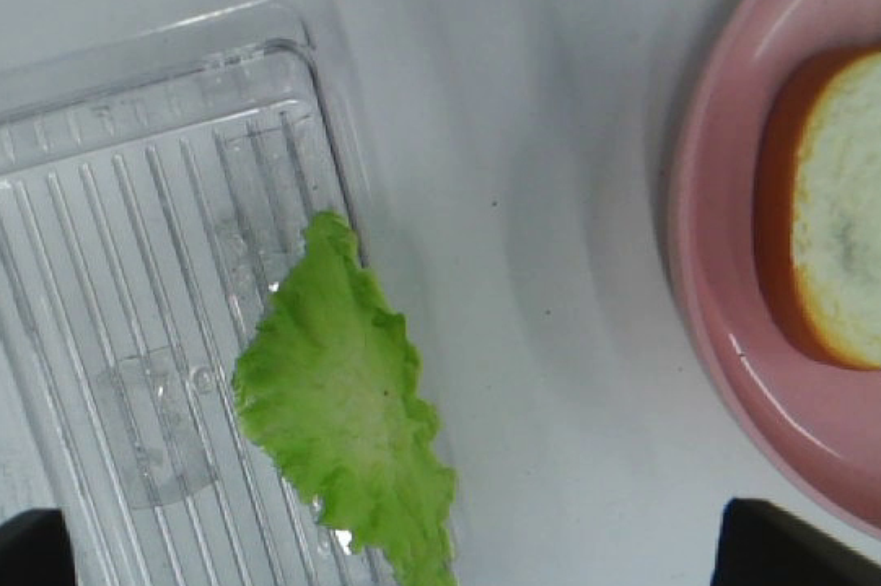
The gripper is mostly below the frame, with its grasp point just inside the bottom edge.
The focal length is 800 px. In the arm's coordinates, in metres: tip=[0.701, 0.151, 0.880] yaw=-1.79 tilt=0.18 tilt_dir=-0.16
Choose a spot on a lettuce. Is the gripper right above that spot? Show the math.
Lettuce: at (326, 373)
Where the gripper would land: (391, 391)
Offset right in the image ≈ -0.020 m
Offset up in the image ≈ 0.000 m
Image right, in the arm's axes = (cos(yaw), sin(yaw)) = (cos(-1.79), sin(-1.79)) = (-0.217, -0.976)
Image up, in the arm's axes = (-sin(yaw), cos(yaw)) = (0.976, -0.217)
Move = offset right × image right + offset up × image up = -0.020 × (-0.217, -0.976) + 0.000 × (0.976, -0.217) = (0.004, 0.020) m
New position = tip + move = (0.701, 0.151) + (0.004, 0.020) = (0.705, 0.171) m
Distance to move = √(0.004² + 0.020²) = 0.02040 m
Lined up (within 0.02 m)? 0.02040 ≥ 0.02, so no
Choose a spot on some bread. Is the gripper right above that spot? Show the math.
Bread: at (837, 170)
Where the gripper would land: (391, 391)
Offset right in the image ≈ 0.124 m
Offset up in the image ≈ 0.065 m
Image right, in the arm's axes = (cos(yaw), sin(yaw)) = (cos(-1.79), sin(-1.79)) = (-0.217, -0.976)
Image up, in the arm's axes = (-sin(yaw), cos(yaw)) = (0.976, -0.217)
Move = offset right × image right + offset up × image up = 0.124 × (-0.217, -0.976) + 0.065 × (0.976, -0.217) = (0.037, -0.135) m
New position = tip + move = (0.701, 0.151) + (0.037, -0.135) = (0.738, 0.016) m
Distance to move = √(0.037² + (-0.135)²) = 0.140 m
Lined up (within 0.02 m)? 0.140 ≥ 0.02, so no
